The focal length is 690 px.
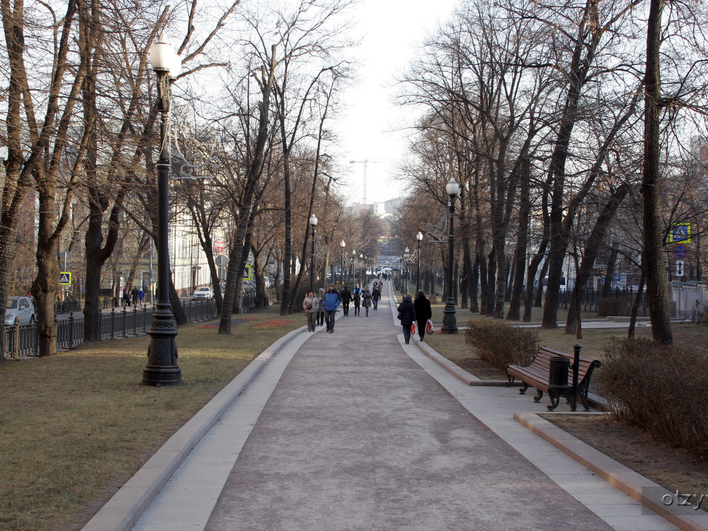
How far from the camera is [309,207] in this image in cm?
3891

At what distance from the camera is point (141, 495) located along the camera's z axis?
528cm

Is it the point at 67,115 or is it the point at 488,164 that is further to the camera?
the point at 488,164

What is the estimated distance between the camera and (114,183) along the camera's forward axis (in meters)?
14.3

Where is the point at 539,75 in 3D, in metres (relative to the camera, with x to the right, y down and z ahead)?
(6.22, -6.38, 23.41)

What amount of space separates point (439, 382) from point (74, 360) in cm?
745

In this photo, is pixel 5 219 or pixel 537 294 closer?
pixel 5 219

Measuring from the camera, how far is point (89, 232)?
1964cm

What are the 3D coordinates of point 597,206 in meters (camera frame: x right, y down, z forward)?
(7.34, -1.79, 21.10)

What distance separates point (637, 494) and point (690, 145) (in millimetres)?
9188

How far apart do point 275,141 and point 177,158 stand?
7.73 metres

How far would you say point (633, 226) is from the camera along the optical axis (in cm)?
2247

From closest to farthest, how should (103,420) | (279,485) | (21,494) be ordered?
(21,494) < (279,485) < (103,420)

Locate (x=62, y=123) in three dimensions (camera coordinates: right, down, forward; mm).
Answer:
(-5921, -2884, 13827)

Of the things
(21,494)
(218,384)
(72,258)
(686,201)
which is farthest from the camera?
(72,258)

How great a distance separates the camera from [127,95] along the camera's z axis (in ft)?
52.3

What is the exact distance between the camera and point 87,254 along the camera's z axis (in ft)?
65.5

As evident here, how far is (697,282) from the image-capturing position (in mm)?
32114

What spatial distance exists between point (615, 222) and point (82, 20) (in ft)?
51.5

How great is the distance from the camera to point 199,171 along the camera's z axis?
2755cm

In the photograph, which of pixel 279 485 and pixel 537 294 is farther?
pixel 537 294

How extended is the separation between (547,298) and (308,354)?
35.6 feet

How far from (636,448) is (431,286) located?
6857 cm
